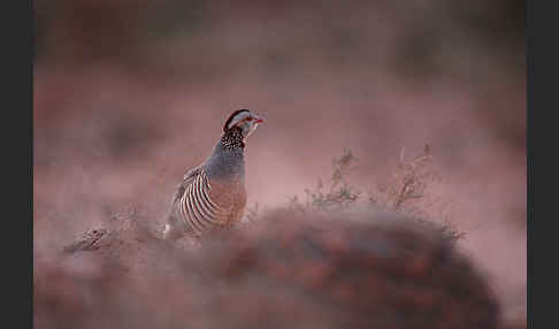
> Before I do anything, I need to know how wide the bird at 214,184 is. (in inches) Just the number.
4.3
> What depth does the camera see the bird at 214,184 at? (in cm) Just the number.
139.3
